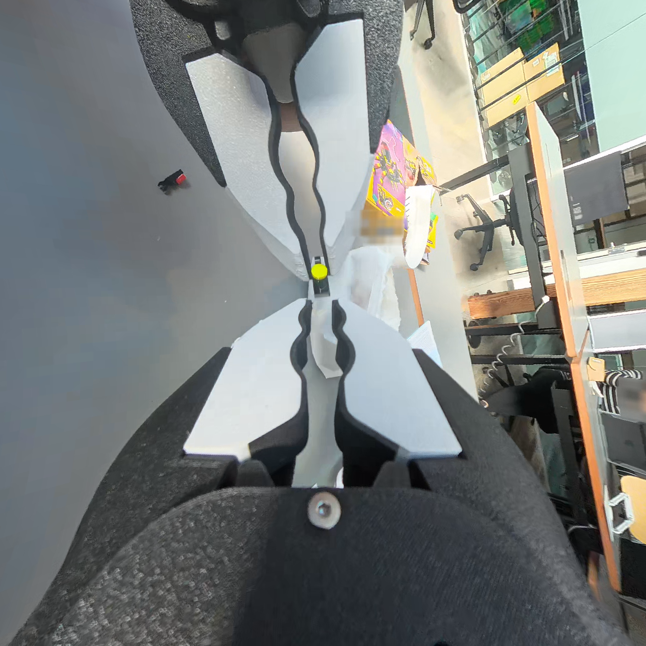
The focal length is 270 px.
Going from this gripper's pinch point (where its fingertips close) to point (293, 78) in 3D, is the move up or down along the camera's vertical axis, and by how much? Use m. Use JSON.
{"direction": "up", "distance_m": 0.080}

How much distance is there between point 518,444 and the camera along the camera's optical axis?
114.94 inches

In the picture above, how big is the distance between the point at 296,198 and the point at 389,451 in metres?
0.289

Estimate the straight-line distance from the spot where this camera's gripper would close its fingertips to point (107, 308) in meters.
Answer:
0.147

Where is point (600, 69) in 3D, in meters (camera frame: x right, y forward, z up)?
(2.549, 2.493, 2.329)

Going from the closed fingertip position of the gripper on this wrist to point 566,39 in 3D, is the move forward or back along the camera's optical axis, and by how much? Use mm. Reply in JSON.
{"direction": "forward", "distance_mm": 2563}

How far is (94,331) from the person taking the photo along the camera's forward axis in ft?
0.571

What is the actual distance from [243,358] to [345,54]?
11.3 centimetres

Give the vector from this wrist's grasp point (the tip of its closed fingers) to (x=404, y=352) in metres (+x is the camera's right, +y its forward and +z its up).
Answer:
(0.028, -0.050, -0.020)

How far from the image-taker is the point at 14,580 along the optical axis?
0.142 m

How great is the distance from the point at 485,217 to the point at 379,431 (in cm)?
295.7

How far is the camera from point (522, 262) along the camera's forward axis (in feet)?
12.721

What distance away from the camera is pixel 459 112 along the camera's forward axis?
2807 millimetres

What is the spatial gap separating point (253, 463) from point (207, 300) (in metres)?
0.188

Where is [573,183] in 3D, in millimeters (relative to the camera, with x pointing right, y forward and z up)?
(2072, 2245, 1155)

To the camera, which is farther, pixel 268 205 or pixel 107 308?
pixel 107 308

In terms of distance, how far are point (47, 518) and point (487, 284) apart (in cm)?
327.2

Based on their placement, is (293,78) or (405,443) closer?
(405,443)

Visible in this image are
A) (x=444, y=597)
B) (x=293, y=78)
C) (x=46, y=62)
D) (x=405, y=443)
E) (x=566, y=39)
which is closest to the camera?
(x=444, y=597)

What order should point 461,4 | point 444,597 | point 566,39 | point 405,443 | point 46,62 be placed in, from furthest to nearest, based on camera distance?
point 566,39
point 461,4
point 46,62
point 405,443
point 444,597

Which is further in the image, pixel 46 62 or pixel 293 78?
pixel 46 62

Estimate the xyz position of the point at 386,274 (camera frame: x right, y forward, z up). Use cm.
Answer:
(5.6, 24.0, 4.3)

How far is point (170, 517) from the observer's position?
0.158 ft

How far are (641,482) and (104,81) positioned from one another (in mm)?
2327

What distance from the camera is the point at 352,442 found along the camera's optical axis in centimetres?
7.1

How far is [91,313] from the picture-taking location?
0.174 m

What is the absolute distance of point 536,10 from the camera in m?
2.948
